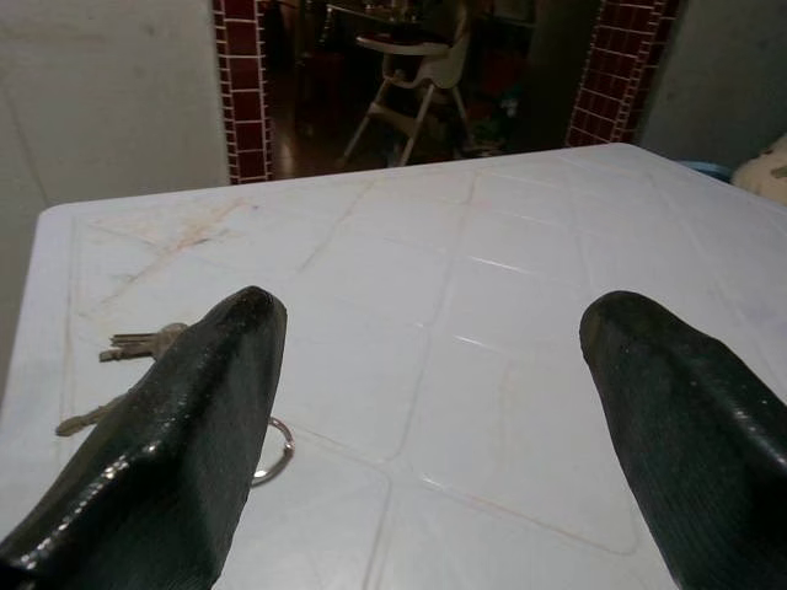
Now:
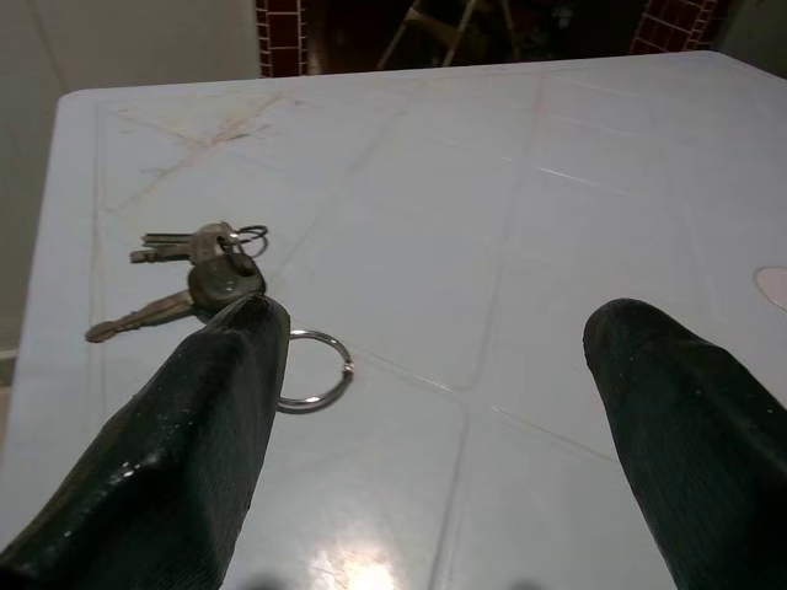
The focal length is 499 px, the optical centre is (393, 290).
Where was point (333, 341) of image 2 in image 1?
[276, 422]
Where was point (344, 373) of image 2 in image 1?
[285, 450]
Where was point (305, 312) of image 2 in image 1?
hidden
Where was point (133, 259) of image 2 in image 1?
[102, 359]
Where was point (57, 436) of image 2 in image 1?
hidden
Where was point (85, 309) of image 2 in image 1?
[56, 406]
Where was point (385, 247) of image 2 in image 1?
[327, 336]
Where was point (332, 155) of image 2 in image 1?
[284, 254]
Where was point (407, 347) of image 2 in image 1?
[341, 424]
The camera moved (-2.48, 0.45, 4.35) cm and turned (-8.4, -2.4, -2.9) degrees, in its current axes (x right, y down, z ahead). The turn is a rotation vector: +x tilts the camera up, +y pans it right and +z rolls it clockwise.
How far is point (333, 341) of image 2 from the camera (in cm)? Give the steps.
In image 1: (276, 422)
Lens distortion: small
Corrected for the turn = (276, 422) rotated by (8.4, 2.4, 2.9) degrees = (296, 340)
Disparity in x = 296 - 333 = -37 px
Pixels from centre = 296 - 393 = -97 px
Depth = (focal length · move right - pixels from centre · move ahead) / disparity = (499 · (-2.48) - (-97) · 4.35) / (-37) = (-1237.52 - (-421.95)) / (-37) = -815.57 / (-37) = 22.0 cm
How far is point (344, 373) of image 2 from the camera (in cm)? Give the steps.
In image 1: (285, 450)
Lens distortion: small
Corrected for the turn = (285, 450) rotated by (8.4, 2.4, 2.9) degrees = (304, 367)
Disparity in x = 304 - 344 = -40 px
Pixels from centre = 304 - 393 = -89 px
Depth = (focal length · move right - pixels from centre · move ahead) / disparity = (499 · (-2.48) - (-89) · 4.35) / (-40) = (-1237.52 - (-387.15)) / (-40) = -850.37 / (-40) = 21.3 cm
